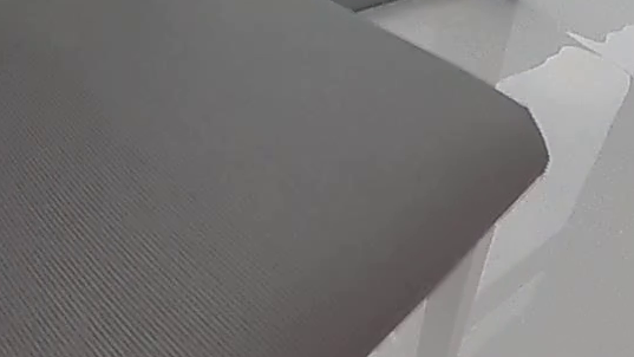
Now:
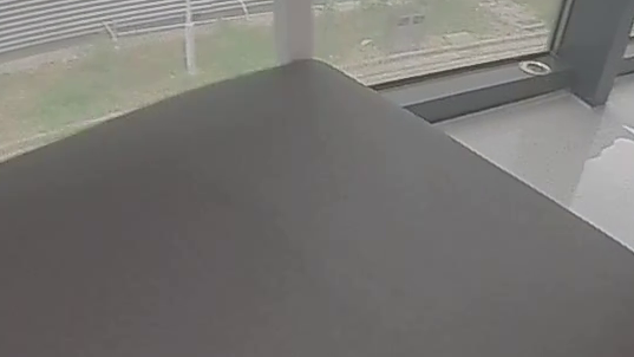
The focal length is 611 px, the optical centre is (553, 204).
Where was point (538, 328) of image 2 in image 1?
[371, 162]
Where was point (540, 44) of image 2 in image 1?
out of view
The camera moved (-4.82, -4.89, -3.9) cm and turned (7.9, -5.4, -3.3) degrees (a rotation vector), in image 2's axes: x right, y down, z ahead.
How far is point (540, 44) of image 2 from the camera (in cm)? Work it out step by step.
Match in image 1: out of view, so can't triangulate
Depth ≈ 145.0 cm
